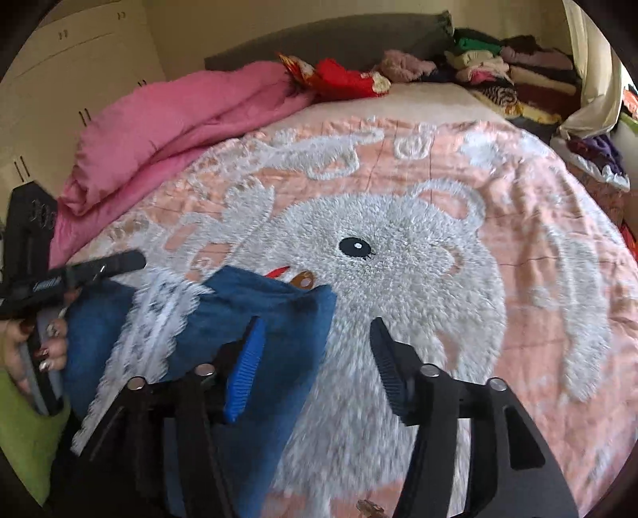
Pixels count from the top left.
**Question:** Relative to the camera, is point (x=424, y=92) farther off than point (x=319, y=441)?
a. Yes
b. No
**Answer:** a. Yes

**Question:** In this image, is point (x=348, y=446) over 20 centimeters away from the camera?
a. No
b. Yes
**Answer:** a. No

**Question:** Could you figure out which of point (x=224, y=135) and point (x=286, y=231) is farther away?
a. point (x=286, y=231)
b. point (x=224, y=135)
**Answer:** b. point (x=224, y=135)

